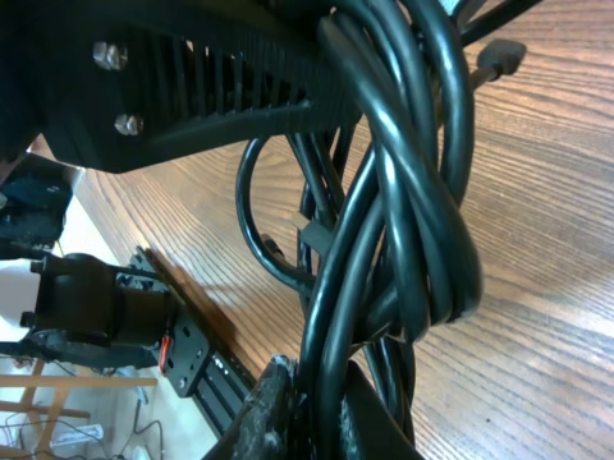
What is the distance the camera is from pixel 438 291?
0.07 m

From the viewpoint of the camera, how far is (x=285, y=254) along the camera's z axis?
0.42 metres

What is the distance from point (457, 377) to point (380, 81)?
26.2 centimetres

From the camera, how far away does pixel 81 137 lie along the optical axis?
108 mm

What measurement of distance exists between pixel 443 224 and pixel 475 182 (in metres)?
0.27

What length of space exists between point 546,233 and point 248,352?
0.29 metres

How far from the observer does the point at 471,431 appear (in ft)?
0.87

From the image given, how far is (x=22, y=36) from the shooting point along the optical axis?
8.4 cm

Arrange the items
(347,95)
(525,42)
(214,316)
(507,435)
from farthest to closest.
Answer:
(214,316), (525,42), (507,435), (347,95)

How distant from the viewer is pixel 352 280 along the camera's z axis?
0.08 meters

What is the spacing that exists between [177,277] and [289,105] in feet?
1.56

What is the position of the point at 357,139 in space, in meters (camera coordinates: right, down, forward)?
(0.049, -0.085, 0.392)

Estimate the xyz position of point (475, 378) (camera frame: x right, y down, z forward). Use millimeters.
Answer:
(113, 100, 273)

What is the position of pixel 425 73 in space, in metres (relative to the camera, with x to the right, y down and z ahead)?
(0.021, -0.027, 0.071)

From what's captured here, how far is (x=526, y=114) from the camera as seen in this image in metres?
0.30

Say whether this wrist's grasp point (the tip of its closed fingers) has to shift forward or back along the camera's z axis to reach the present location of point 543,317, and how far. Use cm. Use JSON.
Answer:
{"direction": "forward", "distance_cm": 16.1}

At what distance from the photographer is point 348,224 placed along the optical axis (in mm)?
77

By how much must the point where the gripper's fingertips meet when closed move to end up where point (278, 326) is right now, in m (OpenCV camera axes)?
(-0.031, 0.059, 0.309)

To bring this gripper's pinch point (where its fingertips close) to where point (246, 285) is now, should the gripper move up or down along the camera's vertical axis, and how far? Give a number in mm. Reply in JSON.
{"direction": "down", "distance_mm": 26}

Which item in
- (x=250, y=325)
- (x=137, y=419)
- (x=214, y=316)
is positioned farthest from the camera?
(x=137, y=419)

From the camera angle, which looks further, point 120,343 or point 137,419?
point 137,419

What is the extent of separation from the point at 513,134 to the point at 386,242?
10.70 inches

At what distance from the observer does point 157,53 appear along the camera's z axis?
0.10m

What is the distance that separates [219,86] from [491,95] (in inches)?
11.15

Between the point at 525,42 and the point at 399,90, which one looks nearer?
the point at 399,90

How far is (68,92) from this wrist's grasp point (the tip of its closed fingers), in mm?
88

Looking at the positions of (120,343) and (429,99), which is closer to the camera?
(429,99)
